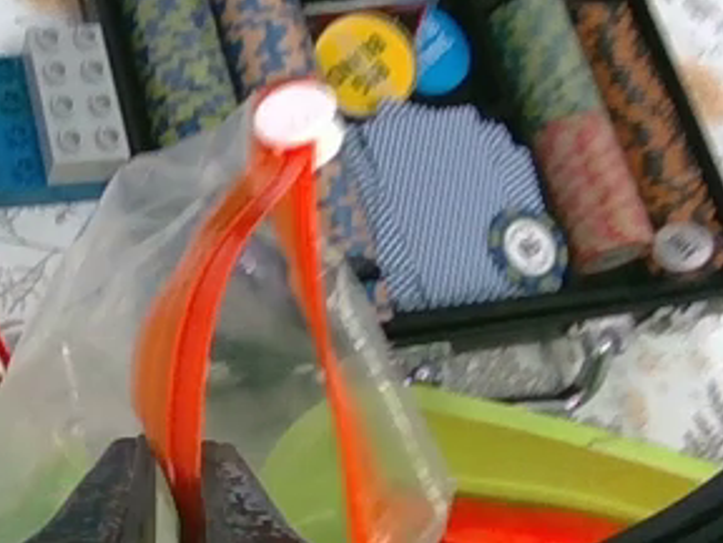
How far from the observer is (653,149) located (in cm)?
55.0

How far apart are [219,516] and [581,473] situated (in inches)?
13.39

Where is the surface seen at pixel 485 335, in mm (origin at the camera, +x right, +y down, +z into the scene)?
(51, 28, 473)

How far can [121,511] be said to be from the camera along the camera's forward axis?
0.357 feet

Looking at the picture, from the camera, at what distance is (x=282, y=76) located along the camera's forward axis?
46.8cm

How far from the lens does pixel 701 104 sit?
0.638 m

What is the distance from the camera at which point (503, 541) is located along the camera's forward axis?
1.432 feet

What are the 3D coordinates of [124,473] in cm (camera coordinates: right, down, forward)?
(-2.8, 2.4, 12.3)

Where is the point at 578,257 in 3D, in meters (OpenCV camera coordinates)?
(0.097, -0.006, 0.519)

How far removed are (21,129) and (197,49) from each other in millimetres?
81

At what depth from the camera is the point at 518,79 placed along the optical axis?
21.41 inches

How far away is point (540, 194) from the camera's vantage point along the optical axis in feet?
1.745

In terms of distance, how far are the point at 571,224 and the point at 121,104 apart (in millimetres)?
214

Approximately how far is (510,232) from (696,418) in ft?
0.443

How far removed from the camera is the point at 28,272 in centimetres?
43.4

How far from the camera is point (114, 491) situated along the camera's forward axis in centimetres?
11.5

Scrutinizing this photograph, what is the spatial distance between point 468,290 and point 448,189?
0.160 feet
